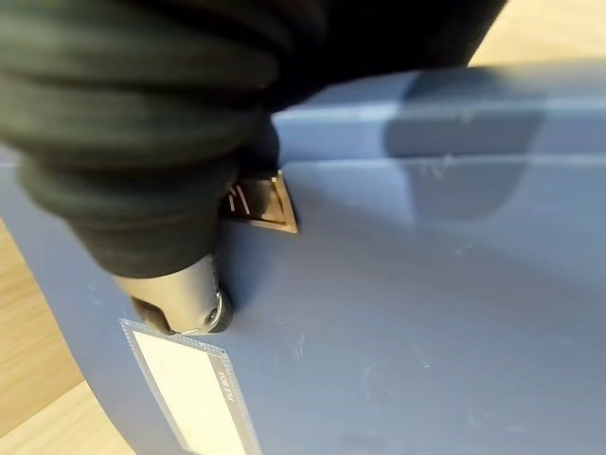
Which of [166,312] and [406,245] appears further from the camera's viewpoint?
[166,312]

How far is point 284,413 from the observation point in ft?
0.42

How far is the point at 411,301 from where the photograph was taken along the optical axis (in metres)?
0.08

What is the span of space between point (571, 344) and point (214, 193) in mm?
94

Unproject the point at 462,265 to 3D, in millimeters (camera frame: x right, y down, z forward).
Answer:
(43, 6, 74)

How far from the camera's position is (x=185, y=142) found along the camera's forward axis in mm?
65

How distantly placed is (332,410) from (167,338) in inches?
3.08

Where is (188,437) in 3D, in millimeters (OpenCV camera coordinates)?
(-55, 111, 171)

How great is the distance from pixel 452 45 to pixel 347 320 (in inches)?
3.38

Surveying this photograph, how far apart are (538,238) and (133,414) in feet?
0.73

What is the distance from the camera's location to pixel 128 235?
8.0cm

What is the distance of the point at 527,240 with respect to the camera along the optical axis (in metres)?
0.07

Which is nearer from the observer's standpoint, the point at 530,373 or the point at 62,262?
the point at 530,373

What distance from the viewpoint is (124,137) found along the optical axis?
0.06m

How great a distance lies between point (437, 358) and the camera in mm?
87

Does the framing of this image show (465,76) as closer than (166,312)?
Yes

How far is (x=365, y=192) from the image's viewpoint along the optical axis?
0.08 metres
